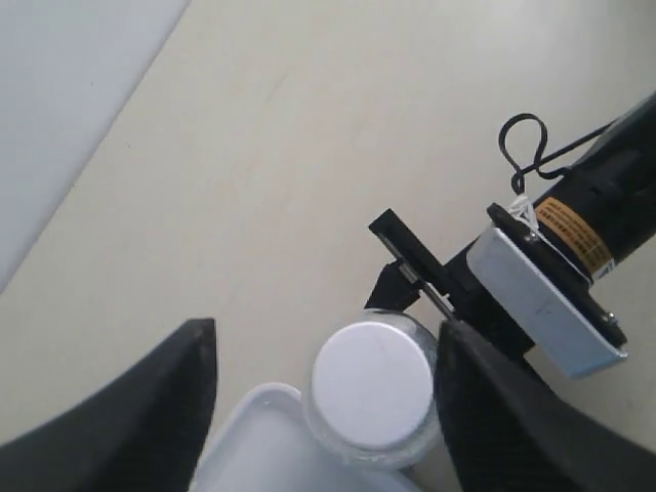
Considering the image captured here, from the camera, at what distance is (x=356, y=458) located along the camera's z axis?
159 mm

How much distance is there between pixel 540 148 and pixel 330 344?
29.5cm

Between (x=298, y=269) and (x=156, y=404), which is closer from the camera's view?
(x=156, y=404)

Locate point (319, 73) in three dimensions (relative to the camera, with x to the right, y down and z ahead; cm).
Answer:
(-0.6, -14.3, 48.1)

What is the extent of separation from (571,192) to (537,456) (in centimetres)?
24.0

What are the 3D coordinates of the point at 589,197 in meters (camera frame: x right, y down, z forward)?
(0.142, -0.014, 0.273)

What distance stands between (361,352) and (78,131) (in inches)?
15.92

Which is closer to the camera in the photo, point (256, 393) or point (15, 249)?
point (256, 393)

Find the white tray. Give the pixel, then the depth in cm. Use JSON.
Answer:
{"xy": [257, 446], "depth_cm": 37.2}

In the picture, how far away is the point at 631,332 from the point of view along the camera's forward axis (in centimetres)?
36.1

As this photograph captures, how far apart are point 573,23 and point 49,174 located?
486 mm

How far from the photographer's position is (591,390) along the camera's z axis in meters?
0.35

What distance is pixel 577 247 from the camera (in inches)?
10.50

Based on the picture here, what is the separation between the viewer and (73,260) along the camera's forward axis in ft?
1.48

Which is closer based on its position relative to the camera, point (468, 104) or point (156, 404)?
point (156, 404)

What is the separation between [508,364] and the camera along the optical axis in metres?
0.10

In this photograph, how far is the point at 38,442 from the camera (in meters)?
0.07

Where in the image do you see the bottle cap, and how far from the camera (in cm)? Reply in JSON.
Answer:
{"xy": [371, 382], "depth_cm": 16.2}

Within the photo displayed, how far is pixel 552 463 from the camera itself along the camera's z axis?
0.07 meters
